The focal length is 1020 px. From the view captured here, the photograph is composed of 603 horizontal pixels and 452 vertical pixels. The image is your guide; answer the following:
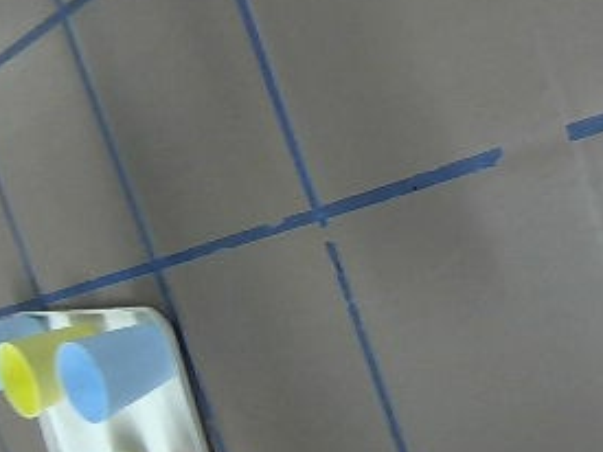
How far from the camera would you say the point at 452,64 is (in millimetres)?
627

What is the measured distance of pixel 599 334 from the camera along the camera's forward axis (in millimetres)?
601

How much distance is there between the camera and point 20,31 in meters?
1.006

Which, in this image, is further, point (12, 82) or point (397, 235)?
point (12, 82)

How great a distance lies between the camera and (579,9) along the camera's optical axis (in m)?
0.549

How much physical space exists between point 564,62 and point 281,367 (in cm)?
38.7

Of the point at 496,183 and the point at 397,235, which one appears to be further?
the point at 397,235

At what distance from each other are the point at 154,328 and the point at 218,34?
0.296 m

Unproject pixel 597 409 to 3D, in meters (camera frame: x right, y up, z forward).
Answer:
(0.183, -0.114, 0.619)

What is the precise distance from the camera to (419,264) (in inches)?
27.47

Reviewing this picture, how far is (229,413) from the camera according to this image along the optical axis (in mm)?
927

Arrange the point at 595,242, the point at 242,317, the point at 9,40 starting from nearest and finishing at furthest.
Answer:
the point at 595,242, the point at 242,317, the point at 9,40

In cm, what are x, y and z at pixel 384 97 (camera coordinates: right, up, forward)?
(5.5, 8.6, 67.8)

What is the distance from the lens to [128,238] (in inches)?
38.04

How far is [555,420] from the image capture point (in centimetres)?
64.6

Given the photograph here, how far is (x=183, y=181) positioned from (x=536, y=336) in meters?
0.359

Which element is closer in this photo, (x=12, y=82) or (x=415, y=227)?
(x=415, y=227)

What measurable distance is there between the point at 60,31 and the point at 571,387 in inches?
22.64

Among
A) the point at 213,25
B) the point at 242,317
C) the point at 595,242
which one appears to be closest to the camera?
the point at 595,242

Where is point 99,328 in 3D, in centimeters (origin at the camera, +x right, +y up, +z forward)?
(-19.7, -10.0, 104.7)

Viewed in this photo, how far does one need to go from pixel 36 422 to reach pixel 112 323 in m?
0.270

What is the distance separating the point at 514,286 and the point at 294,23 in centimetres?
24.3

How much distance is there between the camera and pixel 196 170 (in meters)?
0.857
